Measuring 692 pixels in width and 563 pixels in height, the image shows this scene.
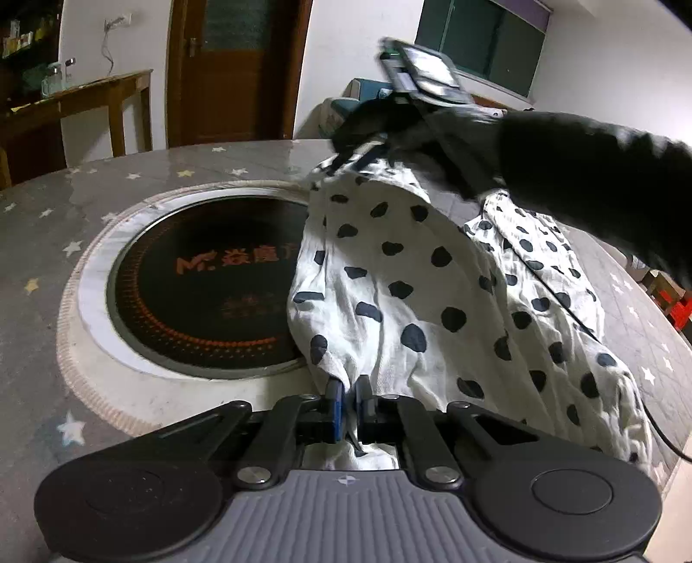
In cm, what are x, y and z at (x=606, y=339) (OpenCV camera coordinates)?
(27.3, 3.5, 25.8)

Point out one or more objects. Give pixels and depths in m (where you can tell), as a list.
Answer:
- grey star-patterned table cover (39, 242)
- round black induction hob (207, 286): 0.227 m

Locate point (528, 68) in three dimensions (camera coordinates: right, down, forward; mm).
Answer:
(2059, -2698, 2471)

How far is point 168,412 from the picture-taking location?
0.486 feet

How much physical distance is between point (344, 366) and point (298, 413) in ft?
0.26

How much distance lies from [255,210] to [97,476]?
0.31 metres

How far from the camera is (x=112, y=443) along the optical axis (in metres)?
0.12

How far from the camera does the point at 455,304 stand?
217 mm

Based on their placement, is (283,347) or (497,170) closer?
(283,347)

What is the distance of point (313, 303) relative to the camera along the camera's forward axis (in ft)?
0.66

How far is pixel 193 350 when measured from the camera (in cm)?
18.3

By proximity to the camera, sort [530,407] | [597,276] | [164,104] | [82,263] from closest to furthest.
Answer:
[530,407]
[82,263]
[597,276]
[164,104]

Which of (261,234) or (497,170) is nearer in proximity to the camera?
(497,170)

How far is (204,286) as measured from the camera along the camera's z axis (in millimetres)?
226

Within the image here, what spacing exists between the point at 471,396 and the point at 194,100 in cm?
239.0

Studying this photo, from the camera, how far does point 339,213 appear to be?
275mm

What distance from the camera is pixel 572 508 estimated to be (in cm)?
4.1

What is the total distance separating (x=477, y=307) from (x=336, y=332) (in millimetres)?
103
